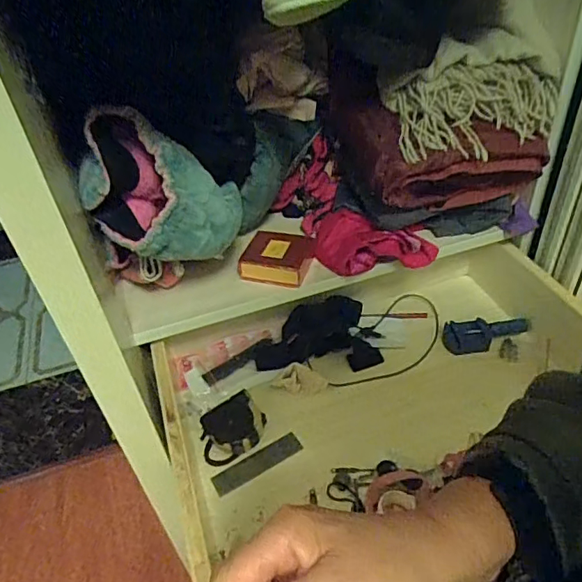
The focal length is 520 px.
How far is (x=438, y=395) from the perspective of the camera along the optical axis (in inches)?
25.86

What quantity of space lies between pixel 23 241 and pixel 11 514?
3.953 feet

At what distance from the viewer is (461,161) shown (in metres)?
0.571

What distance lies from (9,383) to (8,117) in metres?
1.588

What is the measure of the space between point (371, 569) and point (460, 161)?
1.505 feet

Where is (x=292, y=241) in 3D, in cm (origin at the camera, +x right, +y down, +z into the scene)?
(0.2, -6.4, 66.0)

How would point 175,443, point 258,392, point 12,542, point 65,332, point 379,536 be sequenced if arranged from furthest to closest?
point 12,542 → point 258,392 → point 175,443 → point 65,332 → point 379,536

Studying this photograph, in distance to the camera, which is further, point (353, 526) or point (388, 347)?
point (388, 347)

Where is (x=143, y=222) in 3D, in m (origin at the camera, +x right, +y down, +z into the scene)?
(-0.151, -0.070, 0.526)

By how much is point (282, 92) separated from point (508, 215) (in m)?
0.337

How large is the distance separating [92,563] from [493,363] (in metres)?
1.053

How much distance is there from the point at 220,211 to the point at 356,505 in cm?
34.3

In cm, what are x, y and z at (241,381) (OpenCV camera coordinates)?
(-6.4, 11.7, 66.7)

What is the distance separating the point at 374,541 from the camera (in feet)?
0.780

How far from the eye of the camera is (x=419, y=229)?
68.1 centimetres

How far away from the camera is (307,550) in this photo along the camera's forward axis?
24.0 centimetres

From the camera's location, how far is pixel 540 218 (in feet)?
2.262

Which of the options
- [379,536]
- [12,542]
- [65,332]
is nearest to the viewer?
[379,536]

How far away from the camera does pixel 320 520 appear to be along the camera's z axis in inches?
9.85

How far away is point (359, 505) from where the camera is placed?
553mm

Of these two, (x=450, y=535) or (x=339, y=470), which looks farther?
(x=339, y=470)

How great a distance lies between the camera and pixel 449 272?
81.0 centimetres
